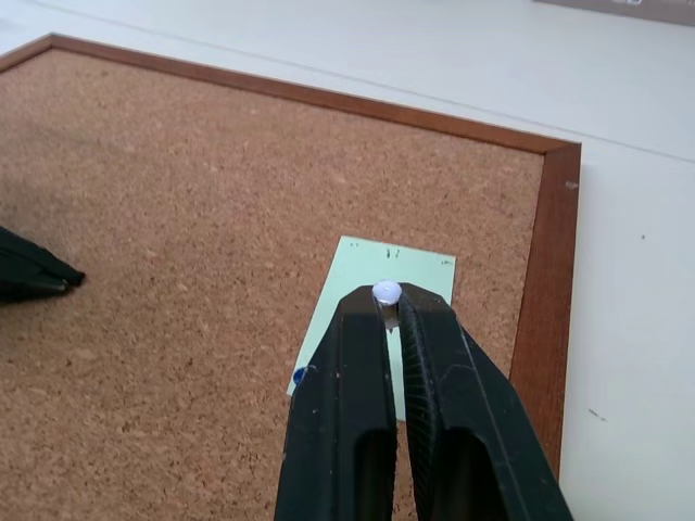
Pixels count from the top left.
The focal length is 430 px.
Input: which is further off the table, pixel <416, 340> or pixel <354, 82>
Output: pixel <416, 340>
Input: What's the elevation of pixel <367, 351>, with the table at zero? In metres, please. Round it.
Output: around 0.08 m
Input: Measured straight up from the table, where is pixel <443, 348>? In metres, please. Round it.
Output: around 0.08 m
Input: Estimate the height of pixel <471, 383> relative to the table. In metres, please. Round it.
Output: around 0.08 m
